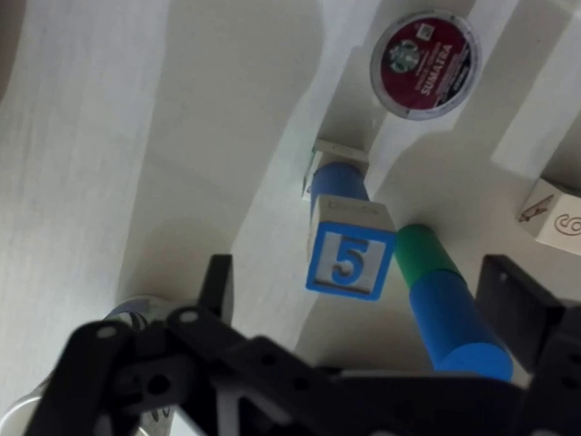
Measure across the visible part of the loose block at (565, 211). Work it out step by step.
True span ≈ 3.3 cm
Opposite edges: (546, 245), (577, 190)
Apparent span = √((577 − 546)² + (245 − 190)²) = 63 px
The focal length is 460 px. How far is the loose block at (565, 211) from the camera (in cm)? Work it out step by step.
Distance from the camera = focal length × true span ÷ apparent span = 460 × 3.3 ÷ 63 = 24.1 cm
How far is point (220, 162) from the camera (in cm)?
28.3
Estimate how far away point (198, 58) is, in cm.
26.0
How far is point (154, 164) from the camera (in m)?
0.287
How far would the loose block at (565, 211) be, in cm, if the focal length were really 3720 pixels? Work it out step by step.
Distance from the camera = focal length × true span ÷ apparent span = 3720 × 3.3 ÷ 63 = 194.9 cm
